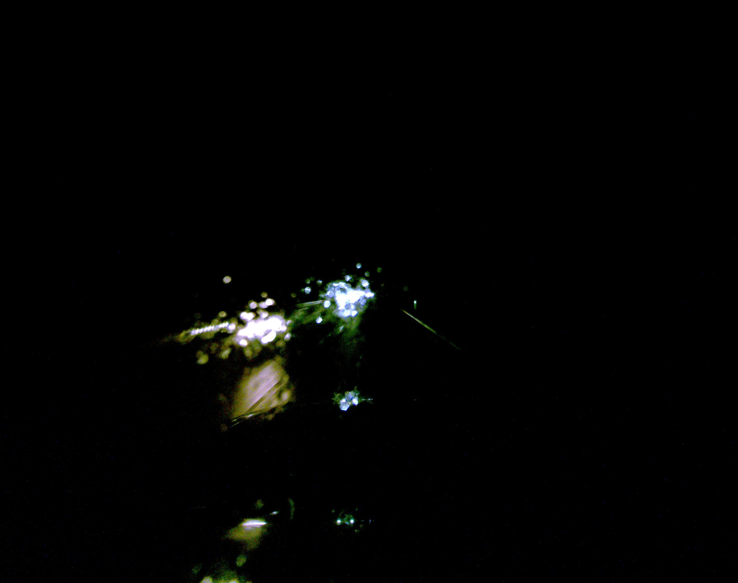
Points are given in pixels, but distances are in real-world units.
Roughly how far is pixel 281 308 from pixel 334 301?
25.2 meters

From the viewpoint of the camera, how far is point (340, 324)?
12.7 metres

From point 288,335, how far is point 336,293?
25113mm

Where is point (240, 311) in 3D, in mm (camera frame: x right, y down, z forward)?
(-3886, 620, 8032)

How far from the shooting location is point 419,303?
2370 centimetres

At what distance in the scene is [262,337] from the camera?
315 inches

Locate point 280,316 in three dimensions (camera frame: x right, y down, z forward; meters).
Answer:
(-2.89, 0.83, 8.48)

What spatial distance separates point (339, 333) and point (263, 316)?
2.87 metres

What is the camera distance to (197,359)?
659 centimetres

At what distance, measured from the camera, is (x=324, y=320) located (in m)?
15.5

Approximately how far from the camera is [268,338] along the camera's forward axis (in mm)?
8042

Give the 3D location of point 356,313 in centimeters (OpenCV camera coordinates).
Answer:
(-121, 164, 1940)

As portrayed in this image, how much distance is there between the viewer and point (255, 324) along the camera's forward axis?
799 centimetres

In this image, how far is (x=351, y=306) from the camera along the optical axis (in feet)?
113

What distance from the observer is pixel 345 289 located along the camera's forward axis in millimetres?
34469
